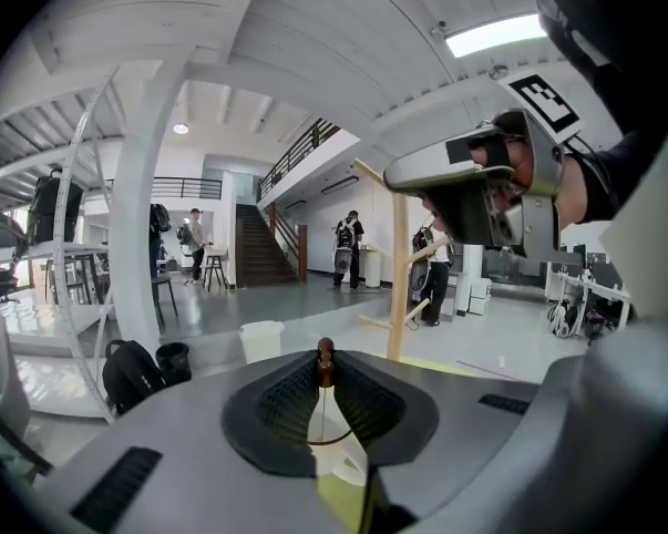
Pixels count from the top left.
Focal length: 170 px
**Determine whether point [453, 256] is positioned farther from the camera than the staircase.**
No

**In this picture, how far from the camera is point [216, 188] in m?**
Approximately 5.27 m

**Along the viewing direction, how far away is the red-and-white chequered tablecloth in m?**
I can't find the red-and-white chequered tablecloth in this picture.

